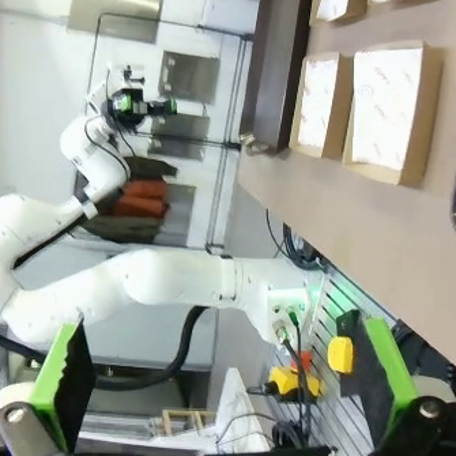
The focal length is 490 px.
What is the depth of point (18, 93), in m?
4.182
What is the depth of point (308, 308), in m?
0.978
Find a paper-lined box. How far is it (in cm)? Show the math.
Location: (323, 105)
Endpoints: (315, 155), (331, 53)
Size in pixels = √((331 - 315)² + (155 - 53)²) = 103 px
Actual size ≈ 14.4 cm
Depth = focal length · actual size / size in pixels = 490 · 14.4 / 103 = 68.5 cm
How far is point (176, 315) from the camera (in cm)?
446.6
